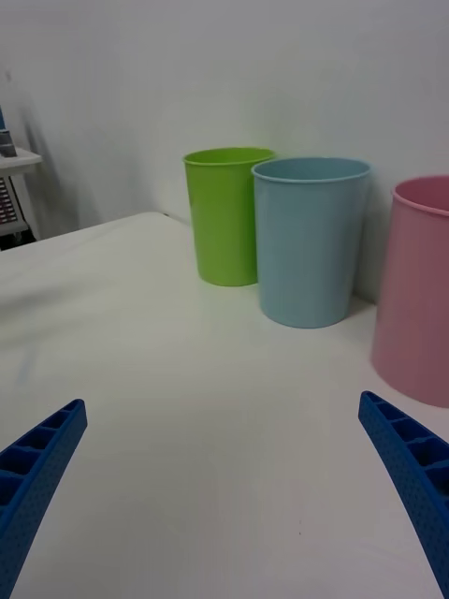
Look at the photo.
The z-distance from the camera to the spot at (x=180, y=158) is 92.4 centimeters.
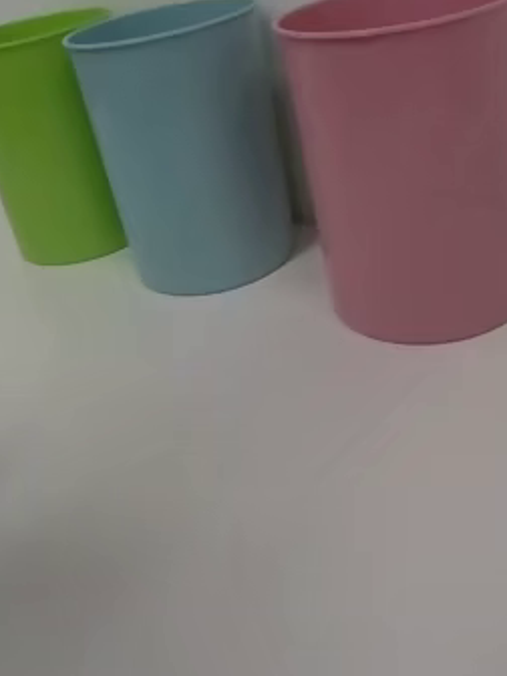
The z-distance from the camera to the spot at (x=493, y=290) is 53.9 centimeters.
